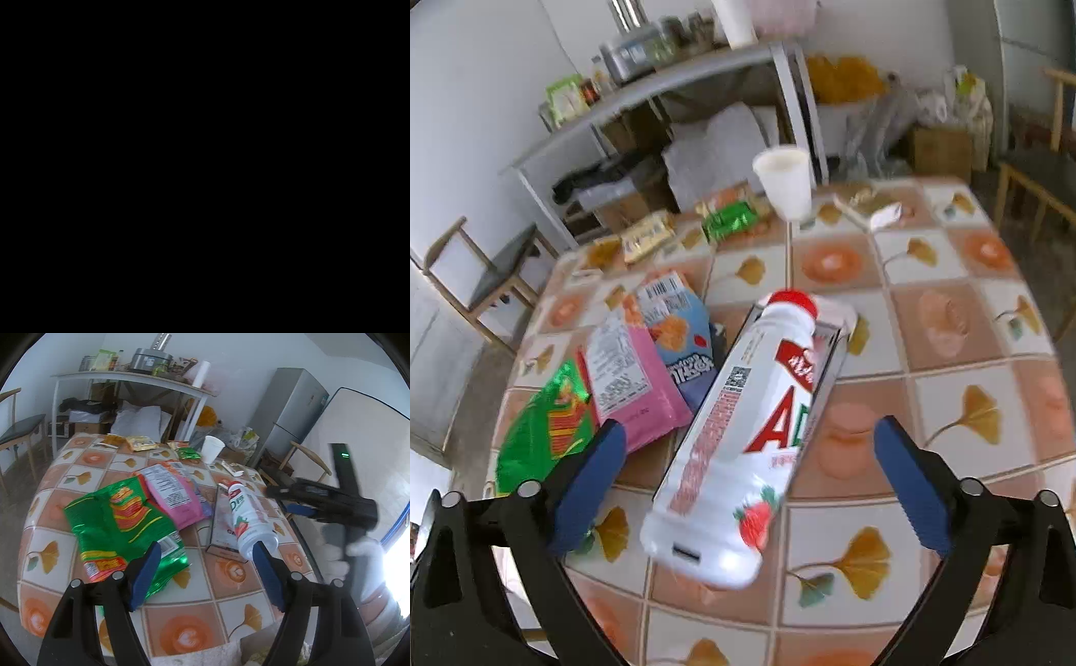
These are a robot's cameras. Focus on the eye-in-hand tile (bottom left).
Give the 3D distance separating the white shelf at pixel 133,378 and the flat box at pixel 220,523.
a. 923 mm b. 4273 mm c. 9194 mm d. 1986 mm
a
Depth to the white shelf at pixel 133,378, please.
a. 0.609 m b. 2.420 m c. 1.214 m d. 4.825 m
a
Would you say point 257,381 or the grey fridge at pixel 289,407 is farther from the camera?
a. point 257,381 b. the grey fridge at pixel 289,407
a
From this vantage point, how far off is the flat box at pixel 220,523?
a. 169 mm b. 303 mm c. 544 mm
b
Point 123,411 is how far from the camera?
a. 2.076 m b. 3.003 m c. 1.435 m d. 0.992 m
d
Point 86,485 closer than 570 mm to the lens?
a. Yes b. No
a
